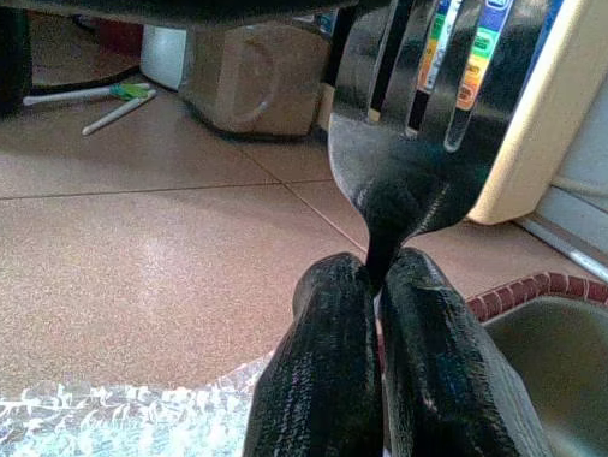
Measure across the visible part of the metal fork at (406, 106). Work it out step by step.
Actual size ~ 3.6 cm
Edges: (338, 83), (502, 139)
Size in pixels = sqrt((502 - 338)**2 + (139 - 83)**2) = 173 px
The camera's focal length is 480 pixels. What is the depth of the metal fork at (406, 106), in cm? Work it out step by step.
Distance = focal length * actual size / size in pixels = 480 * 3.6 / 173 = 10.0 cm
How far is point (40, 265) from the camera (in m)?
0.24
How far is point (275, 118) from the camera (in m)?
0.46
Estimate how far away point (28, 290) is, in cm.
22.3
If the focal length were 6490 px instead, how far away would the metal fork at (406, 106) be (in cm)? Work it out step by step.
Distance = focal length * actual size / size in pixels = 6490 * 3.6 / 173 = 135.1 cm
